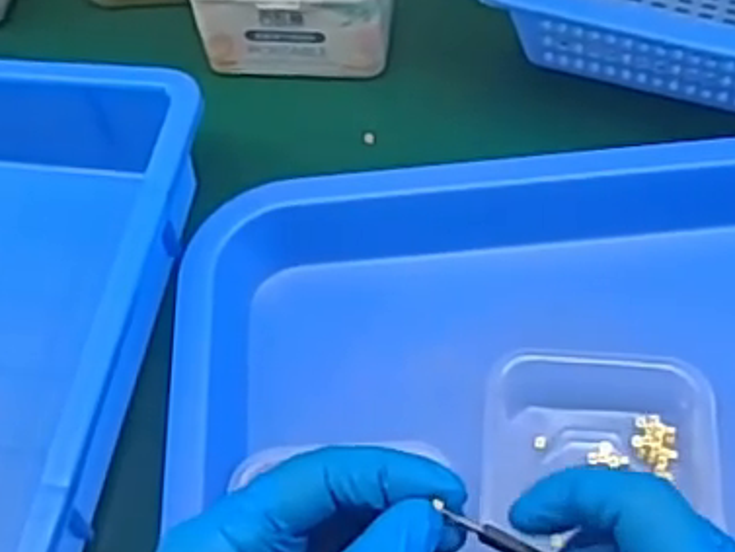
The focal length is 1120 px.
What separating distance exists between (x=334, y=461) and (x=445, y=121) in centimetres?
32.4

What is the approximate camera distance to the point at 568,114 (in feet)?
1.895

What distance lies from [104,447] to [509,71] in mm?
285

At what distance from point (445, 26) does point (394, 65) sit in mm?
34

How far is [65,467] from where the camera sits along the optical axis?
15.09 inches

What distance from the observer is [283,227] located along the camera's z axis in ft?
1.568

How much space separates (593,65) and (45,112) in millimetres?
247

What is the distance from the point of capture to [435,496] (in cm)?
30.5

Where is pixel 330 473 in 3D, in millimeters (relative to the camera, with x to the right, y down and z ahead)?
(-10, 52, 303)

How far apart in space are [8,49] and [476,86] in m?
0.248

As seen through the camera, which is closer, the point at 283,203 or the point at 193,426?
the point at 193,426

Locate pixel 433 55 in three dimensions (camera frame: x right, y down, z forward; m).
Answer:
(0.035, -0.117, 0.590)

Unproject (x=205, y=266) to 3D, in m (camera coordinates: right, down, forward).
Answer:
(-0.065, -0.004, 0.451)

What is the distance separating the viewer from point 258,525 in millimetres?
299

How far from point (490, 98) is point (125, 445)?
0.873 ft

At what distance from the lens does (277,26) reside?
0.513m

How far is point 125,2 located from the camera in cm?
57.8

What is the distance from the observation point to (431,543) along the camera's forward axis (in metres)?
0.298

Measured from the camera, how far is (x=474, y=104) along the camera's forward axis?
1.937 feet
